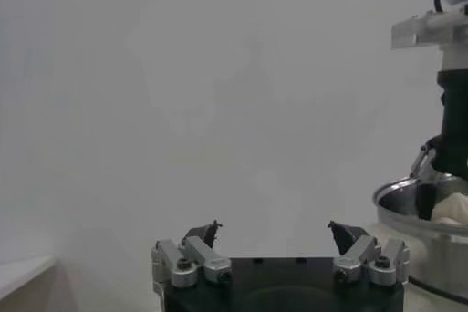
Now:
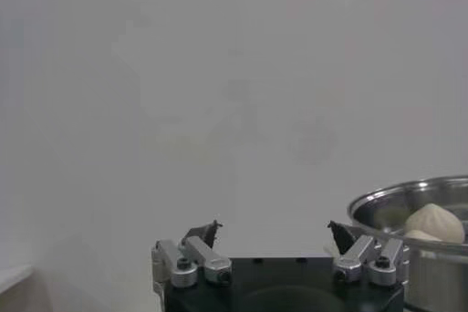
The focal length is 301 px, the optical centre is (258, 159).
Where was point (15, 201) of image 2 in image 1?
[40, 192]
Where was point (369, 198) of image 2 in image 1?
[394, 187]
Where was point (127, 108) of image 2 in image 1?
[146, 100]
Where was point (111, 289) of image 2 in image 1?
[131, 280]
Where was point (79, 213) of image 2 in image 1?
[100, 204]
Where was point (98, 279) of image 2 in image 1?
[118, 269]
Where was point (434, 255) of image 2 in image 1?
[465, 240]
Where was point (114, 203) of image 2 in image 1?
[134, 195]
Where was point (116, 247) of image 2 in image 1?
[136, 238]
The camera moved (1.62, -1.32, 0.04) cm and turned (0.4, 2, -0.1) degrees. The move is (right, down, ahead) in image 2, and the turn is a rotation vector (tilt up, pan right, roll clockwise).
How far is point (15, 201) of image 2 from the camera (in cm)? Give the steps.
In image 1: (40, 192)
Lens distortion: small
Corrected for the turn = (40, 192) rotated by (-0.4, -2, 0.1) degrees = (23, 195)
Disparity in x = 23 − 15 = 8 px, too small to triangulate
Estimated depth ≈ 63.1 cm
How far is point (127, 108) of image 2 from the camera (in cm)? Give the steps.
In image 1: (146, 100)
Lens distortion: small
Corrected for the turn = (146, 100) rotated by (-0.4, -2, 0.1) degrees = (134, 101)
Disparity in x = 134 − 127 = 7 px, too small to triangulate
Estimated depth ≈ 62.9 cm
